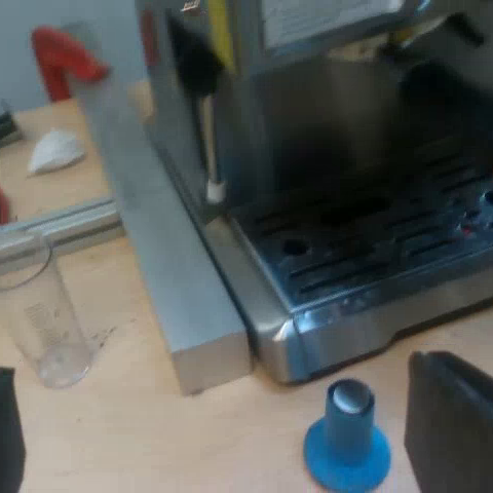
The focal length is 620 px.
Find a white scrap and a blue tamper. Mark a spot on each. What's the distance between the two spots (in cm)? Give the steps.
White scrap: at (55, 153), depth ≈ 62.2 cm
Blue tamper: at (349, 437), depth ≈ 33.9 cm
Gap across the image ≈ 30.0 cm
Depth gap = 62.2 − 33.9 = 28.3 cm
Straight-line distance = √(gap across the image² + depth gap²) = √(30.0² + 28.3²) = 41.2 cm
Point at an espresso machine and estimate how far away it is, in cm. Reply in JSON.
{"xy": [349, 123], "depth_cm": 46.0}
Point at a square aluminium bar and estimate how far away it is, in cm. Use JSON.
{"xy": [164, 226], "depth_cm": 47.7}
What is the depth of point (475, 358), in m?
0.417
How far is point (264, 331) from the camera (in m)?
0.394
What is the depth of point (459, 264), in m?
0.407
